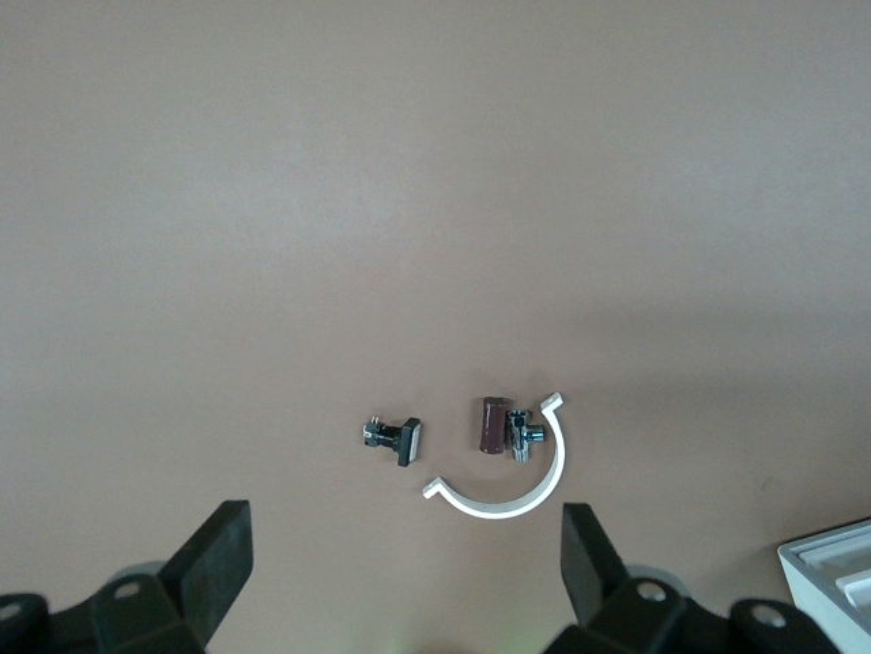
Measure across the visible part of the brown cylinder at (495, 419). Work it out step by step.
True size: about 6.5 cm
Endpoints: (493, 454), (497, 397)
Apparent size = sqrt((497 - 493)^2 + (454 - 397)^2) = 57 px
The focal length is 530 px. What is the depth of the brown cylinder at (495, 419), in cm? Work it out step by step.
Distance from the camera = focal length * true size / apparent size = 530 * 6.5 / 57 = 60.4 cm
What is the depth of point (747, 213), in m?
0.57
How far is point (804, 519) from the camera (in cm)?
62.3
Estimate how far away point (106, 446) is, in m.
0.66
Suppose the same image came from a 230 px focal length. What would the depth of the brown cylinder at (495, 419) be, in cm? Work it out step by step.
Distance from the camera = focal length * true size / apparent size = 230 * 6.5 / 57 = 26.2 cm
